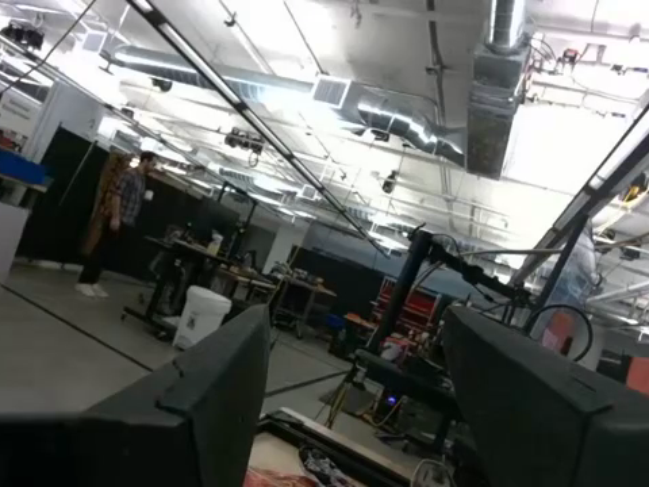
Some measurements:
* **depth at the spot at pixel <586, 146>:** 347.3 centimeters
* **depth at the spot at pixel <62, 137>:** 467.2 centimeters
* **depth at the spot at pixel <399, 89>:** 371.3 centimeters
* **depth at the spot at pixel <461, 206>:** 551.8 centimeters
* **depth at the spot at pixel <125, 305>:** 486.0 centimeters
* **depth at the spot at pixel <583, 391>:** 6.4 centimeters
